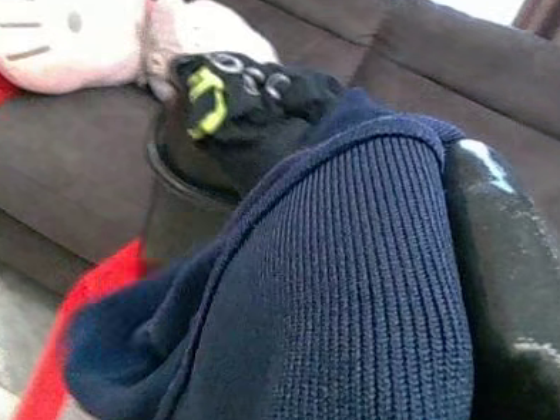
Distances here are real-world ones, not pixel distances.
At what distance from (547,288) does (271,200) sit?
41mm

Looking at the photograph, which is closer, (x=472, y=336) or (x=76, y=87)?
(x=472, y=336)

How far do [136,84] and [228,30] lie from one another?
0.740 ft

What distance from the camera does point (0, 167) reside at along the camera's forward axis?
104.3 cm

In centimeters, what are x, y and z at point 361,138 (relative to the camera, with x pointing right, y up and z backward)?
(1.2, 1.0, -8.1)

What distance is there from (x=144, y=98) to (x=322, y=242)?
3.816 ft

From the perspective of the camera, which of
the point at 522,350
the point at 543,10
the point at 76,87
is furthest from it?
the point at 543,10

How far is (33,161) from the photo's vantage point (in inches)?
40.23

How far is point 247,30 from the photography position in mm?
1198

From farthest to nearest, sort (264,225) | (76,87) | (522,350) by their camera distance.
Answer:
(76,87) → (264,225) → (522,350)

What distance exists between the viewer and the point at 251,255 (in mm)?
86

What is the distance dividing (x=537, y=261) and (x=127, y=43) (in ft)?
3.843

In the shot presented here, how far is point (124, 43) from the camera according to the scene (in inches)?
44.45

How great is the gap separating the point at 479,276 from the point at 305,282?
0.065 feet

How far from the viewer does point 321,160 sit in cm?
8.2

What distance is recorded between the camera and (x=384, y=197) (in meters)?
0.071

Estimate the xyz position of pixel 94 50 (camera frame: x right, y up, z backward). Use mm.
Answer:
(-333, 289, -1063)

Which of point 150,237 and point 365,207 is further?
point 150,237

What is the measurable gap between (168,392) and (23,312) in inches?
47.26

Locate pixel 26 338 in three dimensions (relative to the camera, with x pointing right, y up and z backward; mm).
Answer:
(-476, -241, -1146)

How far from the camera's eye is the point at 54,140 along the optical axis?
1.022m

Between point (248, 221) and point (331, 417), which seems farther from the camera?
point (248, 221)

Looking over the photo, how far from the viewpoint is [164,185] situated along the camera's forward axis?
0.633 metres
